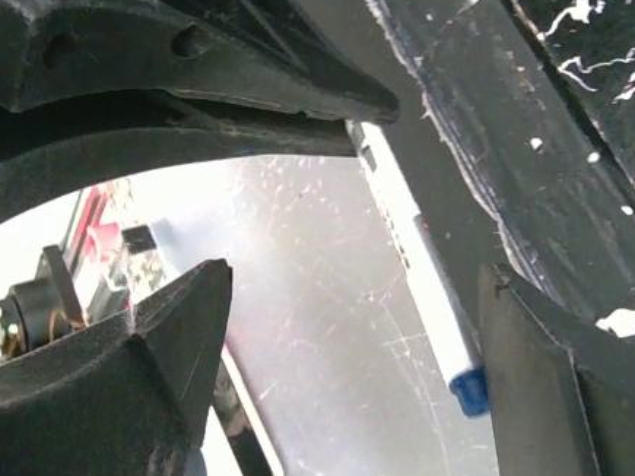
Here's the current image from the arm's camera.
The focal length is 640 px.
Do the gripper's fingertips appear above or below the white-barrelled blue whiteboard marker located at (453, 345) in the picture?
above
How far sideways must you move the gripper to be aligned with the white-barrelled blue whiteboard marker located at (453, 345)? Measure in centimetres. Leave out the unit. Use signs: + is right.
2.4
